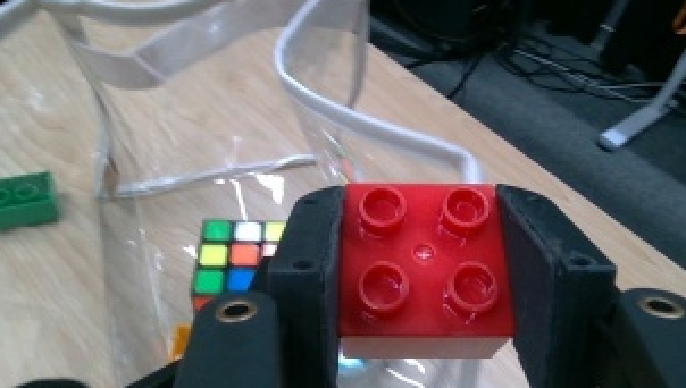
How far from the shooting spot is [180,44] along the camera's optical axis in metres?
0.278

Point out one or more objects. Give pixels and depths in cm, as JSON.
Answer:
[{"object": "red brick", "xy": [421, 259], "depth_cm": 9.5}]

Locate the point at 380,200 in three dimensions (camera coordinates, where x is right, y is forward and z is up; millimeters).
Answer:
(8, 103, -1)

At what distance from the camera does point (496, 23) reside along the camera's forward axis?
1.836 metres

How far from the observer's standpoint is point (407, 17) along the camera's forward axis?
1.718 metres

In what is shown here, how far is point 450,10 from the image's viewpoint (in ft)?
5.498

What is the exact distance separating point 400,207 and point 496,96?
68.86 inches

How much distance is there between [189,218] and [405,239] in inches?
12.67

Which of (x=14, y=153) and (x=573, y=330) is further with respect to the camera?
(x=14, y=153)

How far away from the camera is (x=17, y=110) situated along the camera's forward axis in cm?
44.7

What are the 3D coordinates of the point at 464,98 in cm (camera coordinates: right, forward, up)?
(42.4, 169.1, 33.2)

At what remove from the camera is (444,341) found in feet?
0.295

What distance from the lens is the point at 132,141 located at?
1.443 ft

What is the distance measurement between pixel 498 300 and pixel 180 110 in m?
0.437

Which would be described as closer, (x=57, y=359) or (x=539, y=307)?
(x=539, y=307)

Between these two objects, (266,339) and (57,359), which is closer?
(266,339)

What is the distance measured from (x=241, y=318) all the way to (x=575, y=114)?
1.877 metres

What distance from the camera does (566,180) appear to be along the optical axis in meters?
1.473
